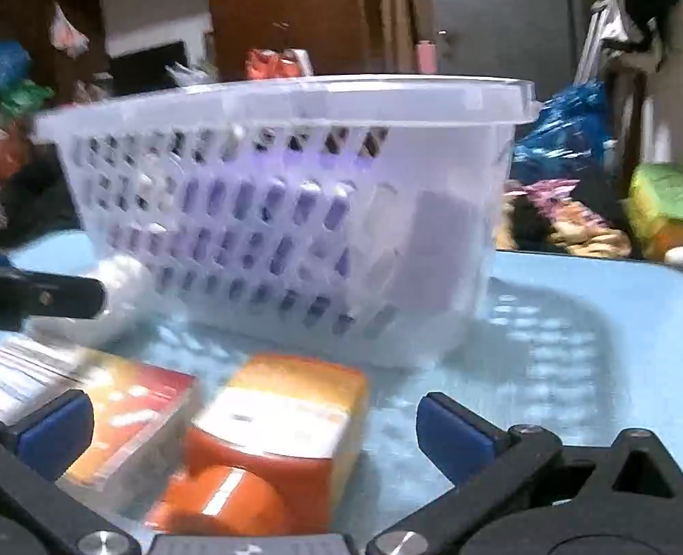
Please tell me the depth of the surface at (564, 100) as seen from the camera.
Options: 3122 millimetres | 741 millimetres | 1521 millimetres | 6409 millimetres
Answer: 1521 millimetres
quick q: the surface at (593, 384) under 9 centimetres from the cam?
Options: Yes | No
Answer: No
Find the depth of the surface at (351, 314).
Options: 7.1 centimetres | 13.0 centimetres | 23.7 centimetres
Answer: 23.7 centimetres
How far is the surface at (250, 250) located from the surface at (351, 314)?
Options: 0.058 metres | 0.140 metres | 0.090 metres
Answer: 0.058 metres
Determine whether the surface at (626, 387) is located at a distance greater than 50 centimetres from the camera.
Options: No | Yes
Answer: No
